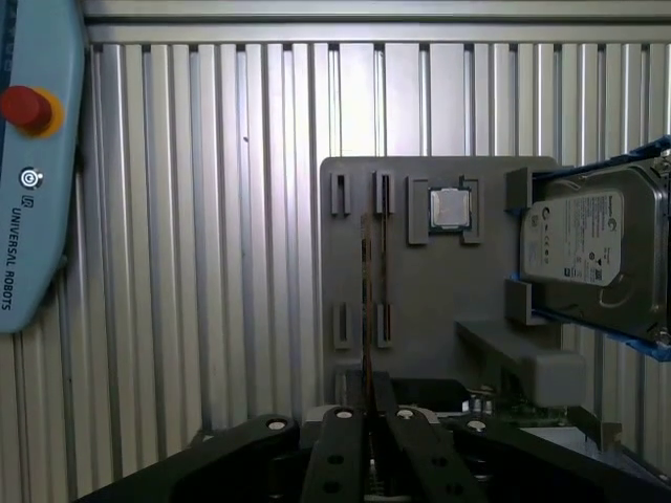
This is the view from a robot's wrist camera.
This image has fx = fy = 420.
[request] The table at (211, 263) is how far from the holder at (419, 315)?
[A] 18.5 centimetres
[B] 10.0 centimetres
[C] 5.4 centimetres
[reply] [A] 18.5 centimetres
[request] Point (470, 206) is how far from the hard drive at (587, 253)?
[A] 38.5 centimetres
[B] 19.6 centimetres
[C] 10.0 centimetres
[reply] [C] 10.0 centimetres
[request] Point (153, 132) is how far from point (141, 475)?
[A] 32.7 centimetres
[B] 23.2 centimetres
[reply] [A] 32.7 centimetres
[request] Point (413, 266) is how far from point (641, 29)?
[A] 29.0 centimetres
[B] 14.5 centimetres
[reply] [A] 29.0 centimetres
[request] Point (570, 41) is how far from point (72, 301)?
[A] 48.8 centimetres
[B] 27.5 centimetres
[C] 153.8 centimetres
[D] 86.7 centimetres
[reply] [A] 48.8 centimetres
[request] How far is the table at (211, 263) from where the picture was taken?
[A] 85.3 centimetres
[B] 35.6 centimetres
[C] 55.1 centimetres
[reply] [B] 35.6 centimetres
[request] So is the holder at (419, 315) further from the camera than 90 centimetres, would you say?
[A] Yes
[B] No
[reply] [B] No
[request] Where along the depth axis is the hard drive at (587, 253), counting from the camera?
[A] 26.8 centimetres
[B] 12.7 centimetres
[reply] [A] 26.8 centimetres
